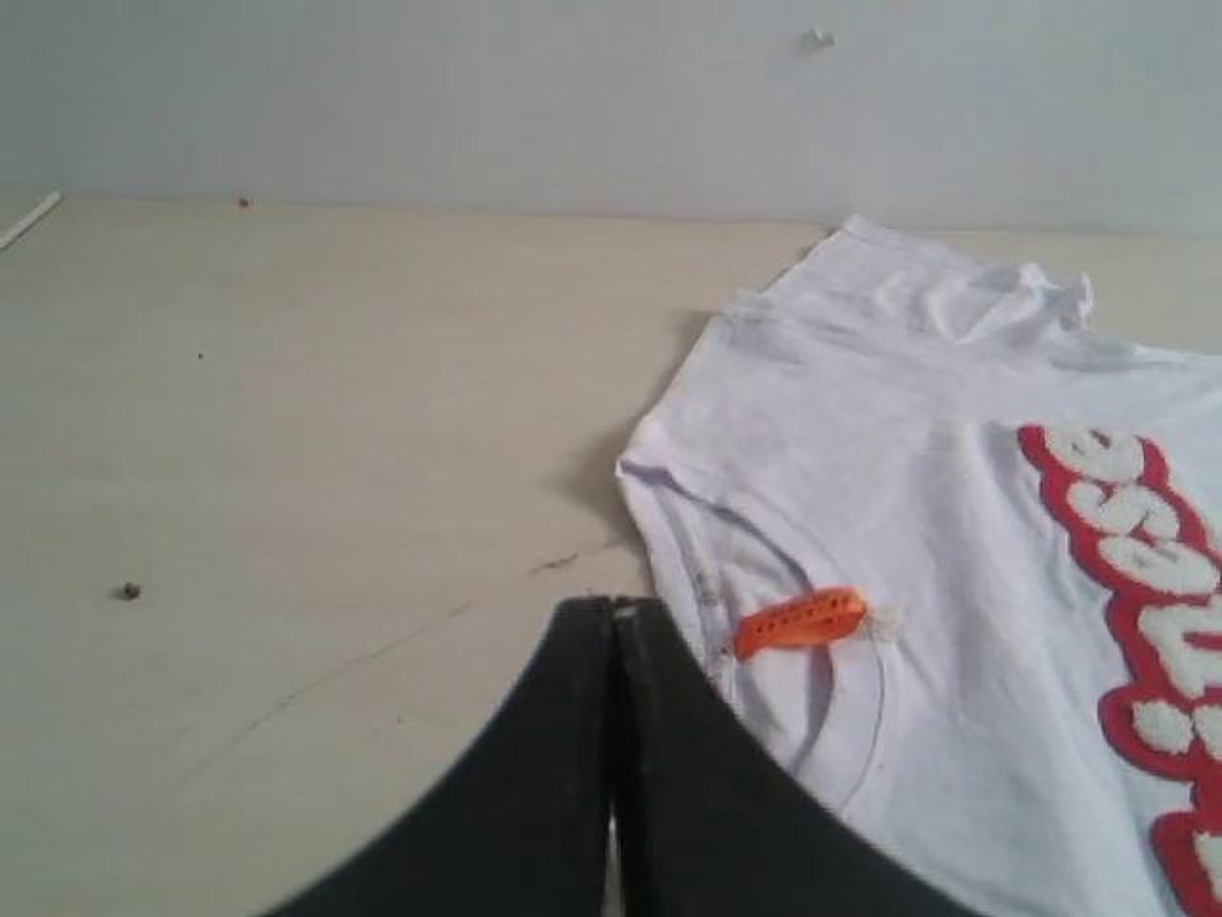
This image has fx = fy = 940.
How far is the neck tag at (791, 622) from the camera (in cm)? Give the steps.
Physical span ~ 4.8 cm
Edges: (737, 631), (867, 610)
Apparent span = sqrt((867 - 737)**2 + (631 - 610)**2) = 132 px
Depth = focal length * physical span / apparent span = 940 * 4.8 / 132 = 34.2 cm
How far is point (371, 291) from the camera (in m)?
0.565
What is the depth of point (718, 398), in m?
0.487
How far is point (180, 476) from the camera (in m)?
0.417
